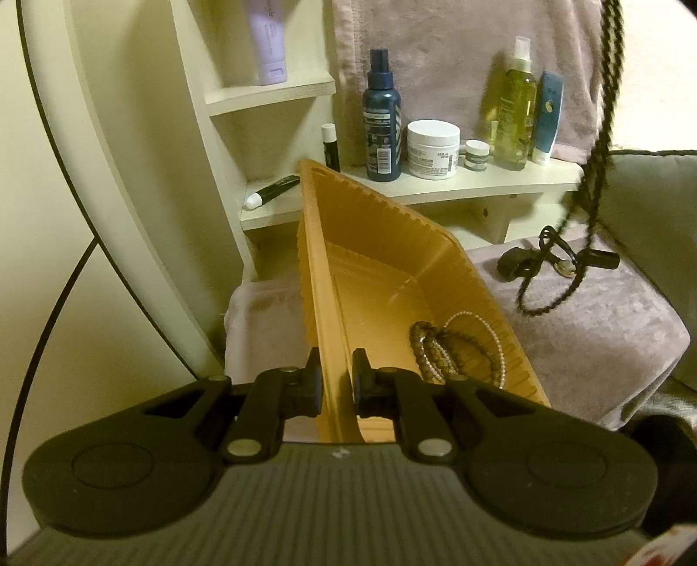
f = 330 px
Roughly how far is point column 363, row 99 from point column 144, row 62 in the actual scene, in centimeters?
~27.1cm
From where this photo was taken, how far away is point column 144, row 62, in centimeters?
~26.9cm
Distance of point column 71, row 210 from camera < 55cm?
yes
